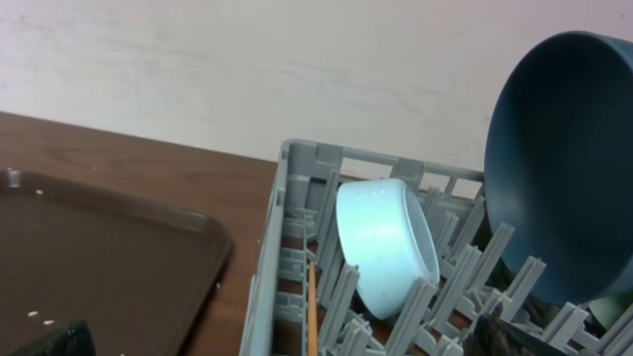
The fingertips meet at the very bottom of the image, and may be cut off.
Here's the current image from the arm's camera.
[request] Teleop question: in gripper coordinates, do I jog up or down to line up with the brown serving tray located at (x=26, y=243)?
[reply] Down
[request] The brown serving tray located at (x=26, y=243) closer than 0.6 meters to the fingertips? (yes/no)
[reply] Yes
